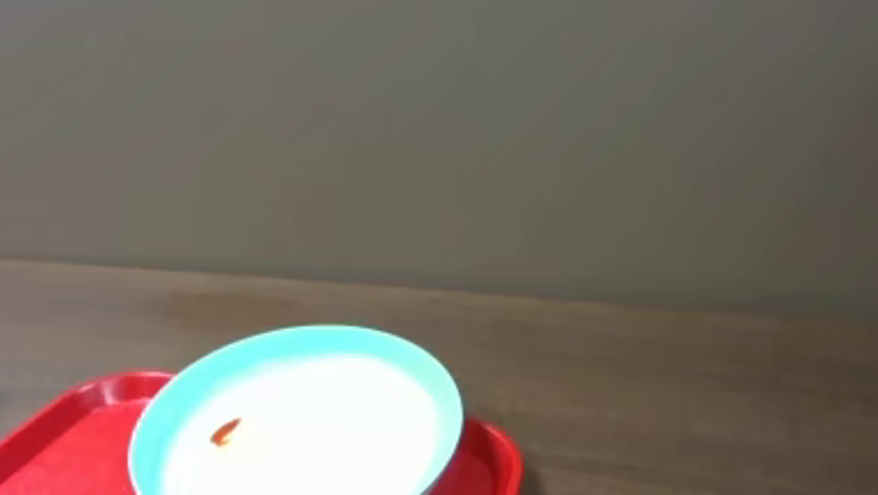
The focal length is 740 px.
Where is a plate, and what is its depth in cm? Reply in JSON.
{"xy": [295, 436], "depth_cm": 43.0}
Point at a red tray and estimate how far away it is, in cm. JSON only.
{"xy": [46, 482], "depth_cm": 41.7}
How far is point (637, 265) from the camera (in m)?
0.600
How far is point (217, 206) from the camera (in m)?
0.677
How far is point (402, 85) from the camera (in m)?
0.588
